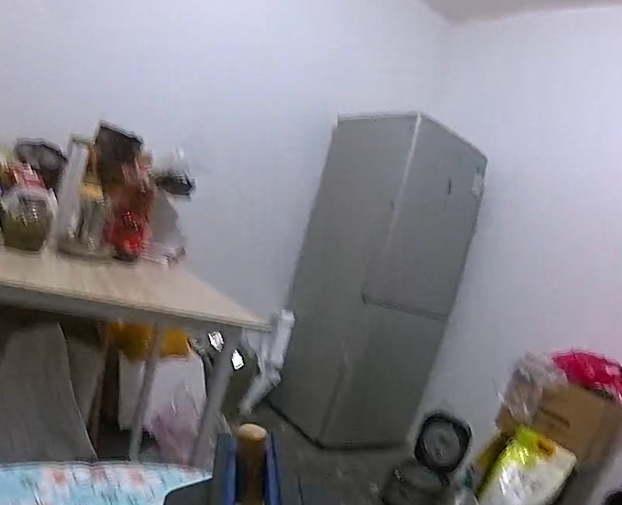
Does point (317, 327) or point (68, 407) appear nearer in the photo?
point (68, 407)

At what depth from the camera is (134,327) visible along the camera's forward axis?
1.79 m

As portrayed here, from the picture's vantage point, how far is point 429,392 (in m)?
2.49

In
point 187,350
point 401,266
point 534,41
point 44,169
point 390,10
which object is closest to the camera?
point 44,169

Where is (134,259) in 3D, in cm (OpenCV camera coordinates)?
(-50.3, 1.2, 129.8)

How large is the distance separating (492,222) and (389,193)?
0.70 metres

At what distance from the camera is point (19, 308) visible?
4.982 ft

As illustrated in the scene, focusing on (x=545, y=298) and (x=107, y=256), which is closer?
(x=107, y=256)

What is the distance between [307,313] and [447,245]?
803 millimetres

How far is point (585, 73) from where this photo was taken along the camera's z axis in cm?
213.8

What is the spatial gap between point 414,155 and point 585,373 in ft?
3.87

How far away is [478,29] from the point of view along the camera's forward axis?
9.194ft

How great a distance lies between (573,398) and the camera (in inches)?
62.27

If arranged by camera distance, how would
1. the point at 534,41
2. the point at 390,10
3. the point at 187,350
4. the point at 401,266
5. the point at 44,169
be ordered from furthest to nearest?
the point at 390,10 → the point at 534,41 → the point at 401,266 → the point at 187,350 → the point at 44,169

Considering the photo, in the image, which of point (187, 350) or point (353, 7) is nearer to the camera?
point (187, 350)

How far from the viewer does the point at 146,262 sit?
4.641ft

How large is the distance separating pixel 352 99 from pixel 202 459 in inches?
86.70

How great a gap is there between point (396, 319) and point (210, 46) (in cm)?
160.9

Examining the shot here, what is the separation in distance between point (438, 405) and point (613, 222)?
133.6 centimetres

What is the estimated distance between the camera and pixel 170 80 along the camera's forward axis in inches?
82.74

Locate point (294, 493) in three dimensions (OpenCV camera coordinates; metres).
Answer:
(-0.002, 0.051, 0.092)

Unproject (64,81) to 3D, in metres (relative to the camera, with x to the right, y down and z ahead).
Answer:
(-1.057, -0.817, 1.837)

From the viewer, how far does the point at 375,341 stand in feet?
7.19
